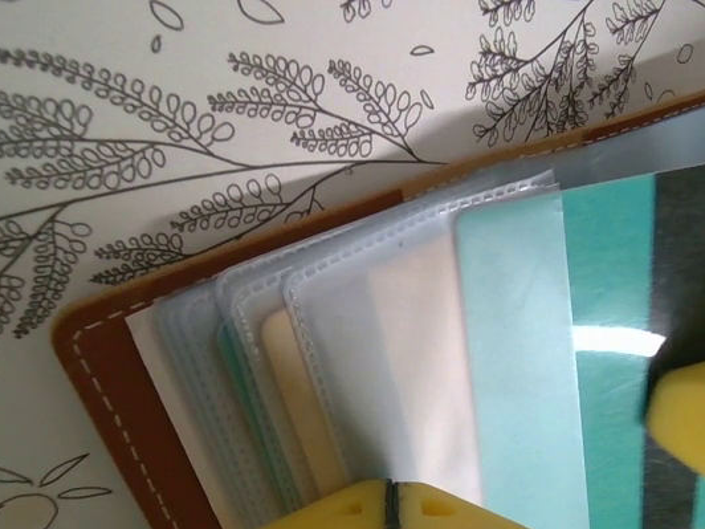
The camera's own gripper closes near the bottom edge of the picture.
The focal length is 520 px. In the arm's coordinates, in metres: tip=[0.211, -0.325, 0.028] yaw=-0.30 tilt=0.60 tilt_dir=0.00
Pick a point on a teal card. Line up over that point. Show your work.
Teal card: at (615, 373)
Where the gripper would land: (351, 471)
Offset right in the image ≈ 0.044 m
Offset up in the image ≈ 0.020 m
Image right, in the arm's axes = (cos(yaw), sin(yaw)) = (cos(-0.30), sin(-0.30)) = (0.955, -0.296)
Image up, in the arm's axes = (-sin(yaw), cos(yaw)) = (0.296, 0.955)
Move = offset right × image right + offset up × image up = 0.044 × (0.955, -0.296) + 0.020 × (0.296, 0.955) = (0.048, 0.006) m
Target = tip + move = (0.211, -0.325) + (0.048, 0.006) = (0.259, -0.319) m
Length of the move = √(0.048² + 0.006²) = 0.048 m
Already lined up (within 0.02 m)? 0.048 ≥ 0.02, so no
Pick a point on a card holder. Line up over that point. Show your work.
Card holder: at (100, 385)
Where the gripper would land: (351, 471)
Offset right in the image ≈ -0.042 m
Offset up in the image ≈ 0.031 m
Image right, in the arm's axes = (cos(yaw), sin(yaw)) = (cos(-0.30), sin(-0.30)) = (0.955, -0.296)
Image up, in the arm's axes = (-sin(yaw), cos(yaw)) = (0.296, 0.955)
Move = offset right × image right + offset up × image up = -0.042 × (0.955, -0.296) + 0.031 × (0.296, 0.955) = (-0.031, 0.042) m
Target = tip + move = (0.211, -0.325) + (-0.031, 0.042) = (0.180, -0.283) m
Length of the move = √((-0.031)² + 0.042²) = 0.052 m
Already lined up (within 0.02 m)? 0.052 ≥ 0.02, so no
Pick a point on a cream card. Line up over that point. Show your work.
Cream card: at (304, 399)
Where the gripper would land: (351, 471)
Offset right in the image ≈ -0.015 m
Offset up in the image ≈ 0.026 m
Image right, in the arm's axes = (cos(yaw), sin(yaw)) = (cos(-0.30), sin(-0.30)) = (0.955, -0.296)
Image up, in the arm's axes = (-sin(yaw), cos(yaw)) = (0.296, 0.955)
Move = offset right × image right + offset up × image up = -0.015 × (0.955, -0.296) + 0.026 × (0.296, 0.955) = (-0.007, 0.029) m
Target = tip + move = (0.211, -0.325) + (-0.007, 0.029) = (0.204, -0.296) m
Length of the move = √((-0.007)² + 0.029²) = 0.030 m
Already lined up (within 0.02 m)? 0.030 ≥ 0.02, so no
